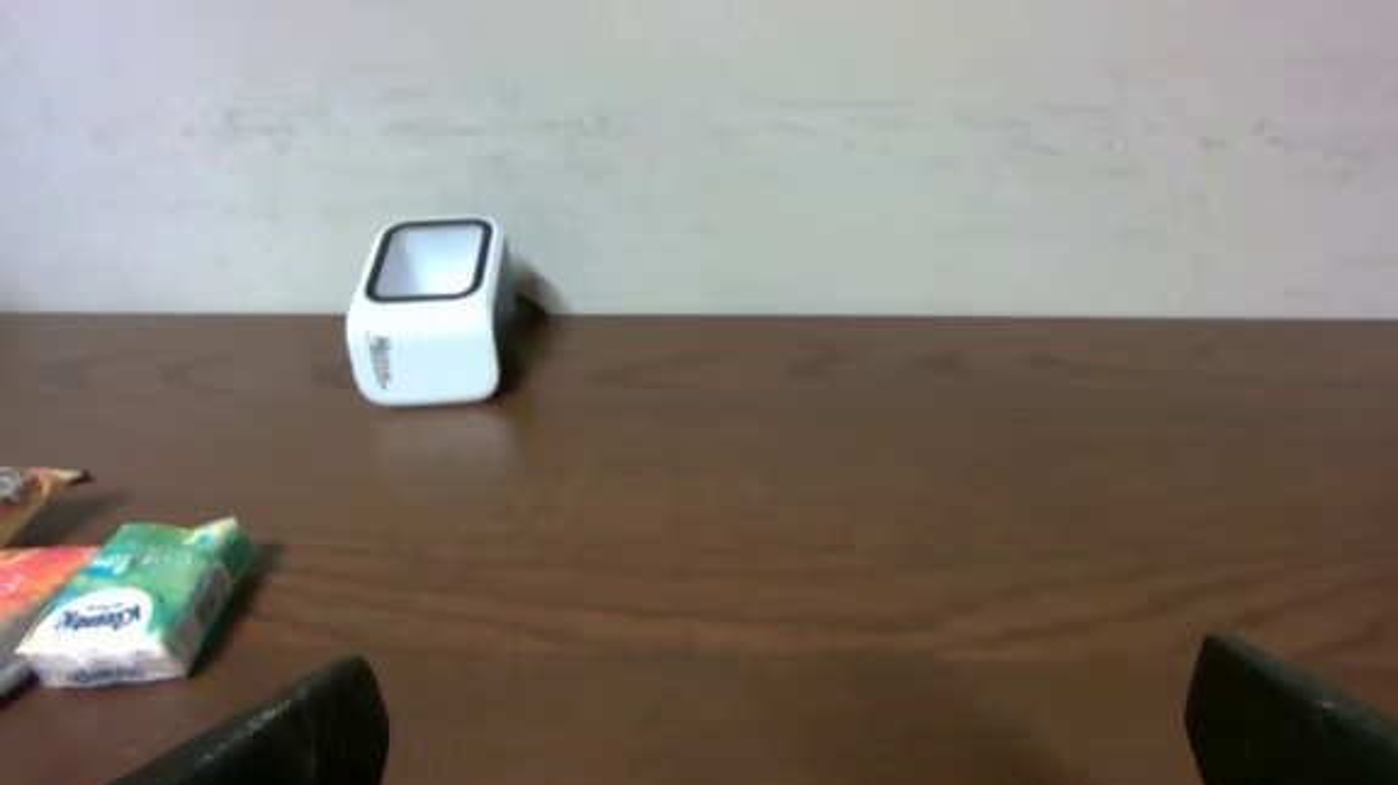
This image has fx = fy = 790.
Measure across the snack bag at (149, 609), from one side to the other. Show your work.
Real span ≈ 5.9 cm
Edges: (88, 565), (202, 648)
Apparent span = √((202 − 88)² + (648 − 565)²) = 141 px
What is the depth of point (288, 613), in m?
0.343
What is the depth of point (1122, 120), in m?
0.531
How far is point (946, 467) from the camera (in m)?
0.435
